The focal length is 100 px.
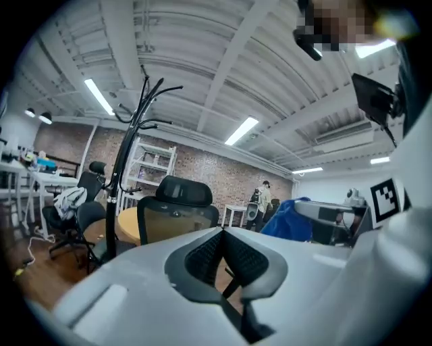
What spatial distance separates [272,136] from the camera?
2.327 metres

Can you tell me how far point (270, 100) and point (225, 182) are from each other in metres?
2.564

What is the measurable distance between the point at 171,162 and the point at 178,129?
39.69 inches

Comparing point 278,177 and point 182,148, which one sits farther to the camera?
point 278,177

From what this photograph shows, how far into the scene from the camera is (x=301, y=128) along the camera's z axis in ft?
6.402

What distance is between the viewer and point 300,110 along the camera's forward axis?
1553 mm

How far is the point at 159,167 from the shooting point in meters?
2.133

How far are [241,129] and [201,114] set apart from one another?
92.8cm

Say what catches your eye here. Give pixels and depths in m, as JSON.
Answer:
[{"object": "cloth", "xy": [287, 219], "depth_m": 0.164}]

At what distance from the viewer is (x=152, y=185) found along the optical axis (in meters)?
2.573

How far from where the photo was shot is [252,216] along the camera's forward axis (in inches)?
92.85

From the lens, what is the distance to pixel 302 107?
4.772ft

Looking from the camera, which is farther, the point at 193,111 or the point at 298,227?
the point at 193,111

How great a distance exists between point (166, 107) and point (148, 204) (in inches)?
107.56

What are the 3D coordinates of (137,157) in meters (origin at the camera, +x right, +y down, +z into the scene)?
(-2.313, -0.513, 2.453)

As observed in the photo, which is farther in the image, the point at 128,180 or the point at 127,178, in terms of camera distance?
the point at 128,180

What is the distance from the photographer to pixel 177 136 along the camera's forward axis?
2.902 metres

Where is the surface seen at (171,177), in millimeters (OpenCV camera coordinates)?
(-280, 10, 573)
